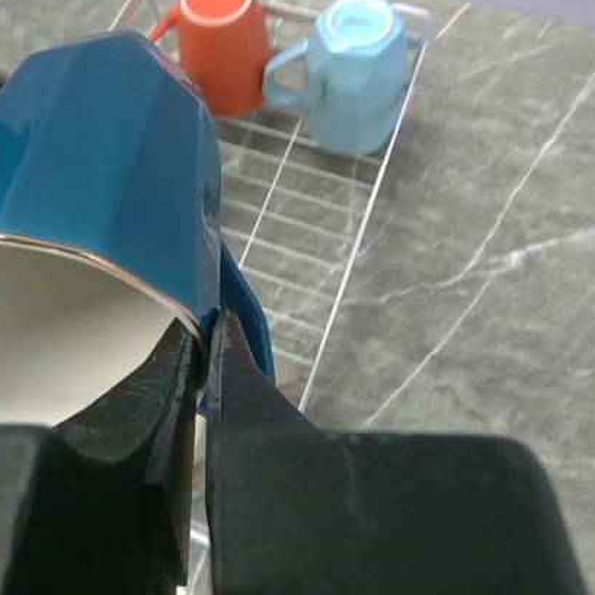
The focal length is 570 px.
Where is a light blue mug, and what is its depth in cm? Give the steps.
Location: (352, 92)
Edges: (307, 123), (403, 26)
Apparent size = √((403 - 307)² + (123 - 26)²) = 136 px
True size ≈ 10.9 cm
Distance from the camera = focal length × true size / apparent size = 570 × 10.9 / 136 = 45.7 cm
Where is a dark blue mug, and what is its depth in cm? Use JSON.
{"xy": [35, 272], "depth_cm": 16.5}
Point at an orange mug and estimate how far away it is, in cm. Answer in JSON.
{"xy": [220, 22], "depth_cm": 43.6}
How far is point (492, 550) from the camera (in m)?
0.03
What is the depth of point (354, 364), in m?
0.47
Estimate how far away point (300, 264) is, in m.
0.51
